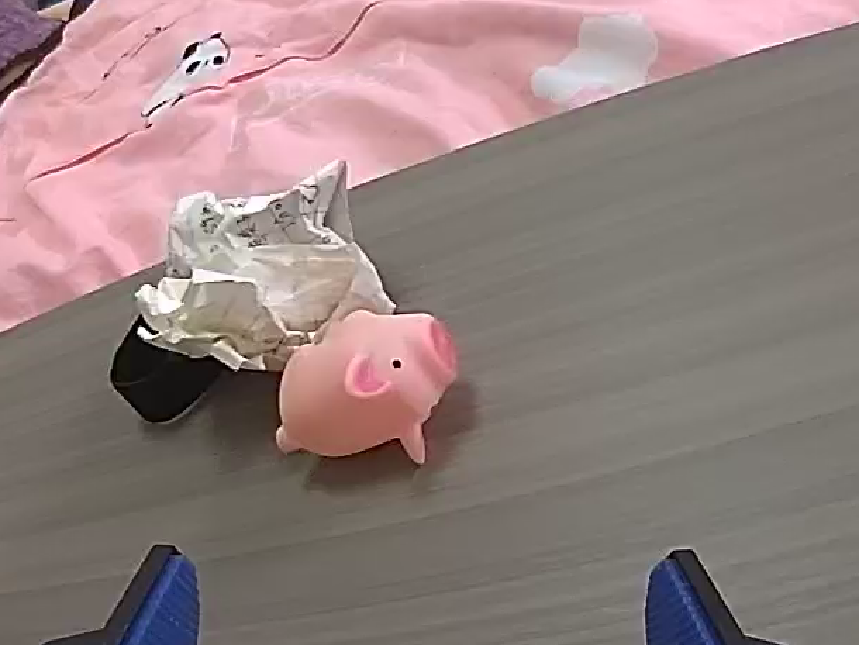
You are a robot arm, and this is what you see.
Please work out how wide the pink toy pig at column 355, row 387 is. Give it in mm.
43
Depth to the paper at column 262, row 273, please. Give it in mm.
237
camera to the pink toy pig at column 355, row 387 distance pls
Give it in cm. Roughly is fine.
21
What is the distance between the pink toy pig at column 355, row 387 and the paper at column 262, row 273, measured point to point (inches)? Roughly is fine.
2
